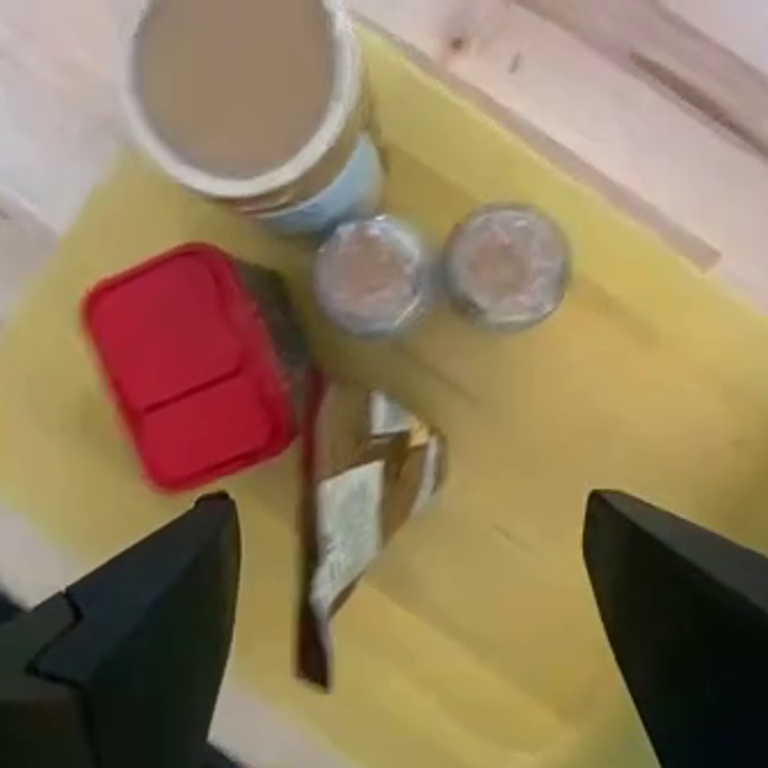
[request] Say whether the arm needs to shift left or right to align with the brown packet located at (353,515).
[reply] left
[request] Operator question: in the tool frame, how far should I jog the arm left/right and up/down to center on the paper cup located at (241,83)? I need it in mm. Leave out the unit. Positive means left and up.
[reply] [38, 66]
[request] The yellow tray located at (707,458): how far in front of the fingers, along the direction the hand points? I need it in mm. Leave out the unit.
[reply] 156
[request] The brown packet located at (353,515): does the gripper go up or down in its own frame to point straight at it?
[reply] down
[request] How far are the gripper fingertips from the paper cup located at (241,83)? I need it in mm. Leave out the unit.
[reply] 121
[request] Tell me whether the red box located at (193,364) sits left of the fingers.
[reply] yes
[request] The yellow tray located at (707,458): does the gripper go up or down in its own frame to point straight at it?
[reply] down
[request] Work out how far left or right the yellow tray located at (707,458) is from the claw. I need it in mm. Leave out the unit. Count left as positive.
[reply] -119
